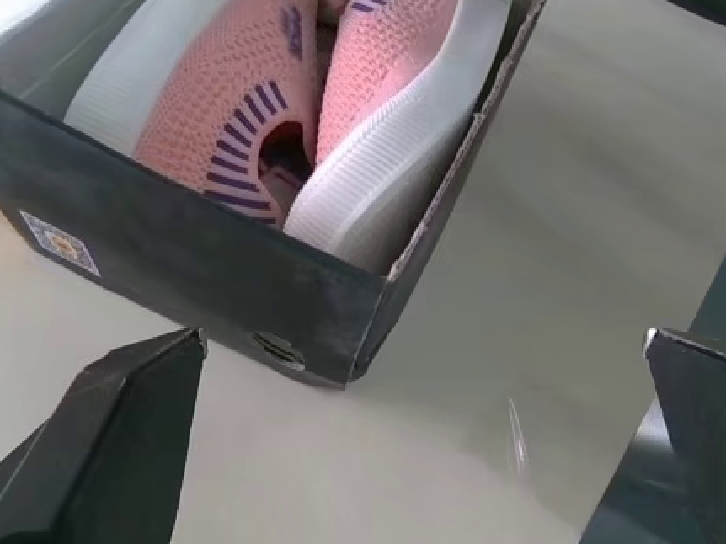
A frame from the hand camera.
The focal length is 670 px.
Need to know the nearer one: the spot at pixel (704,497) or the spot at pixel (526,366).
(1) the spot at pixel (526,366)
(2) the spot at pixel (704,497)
2
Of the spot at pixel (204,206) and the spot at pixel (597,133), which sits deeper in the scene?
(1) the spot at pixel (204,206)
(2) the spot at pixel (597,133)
2
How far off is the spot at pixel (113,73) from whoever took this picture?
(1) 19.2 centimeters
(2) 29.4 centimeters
1
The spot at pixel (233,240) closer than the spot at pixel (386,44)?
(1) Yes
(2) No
1
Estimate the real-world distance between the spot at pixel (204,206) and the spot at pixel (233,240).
1.1 centimeters
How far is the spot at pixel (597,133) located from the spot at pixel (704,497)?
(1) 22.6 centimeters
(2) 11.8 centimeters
1
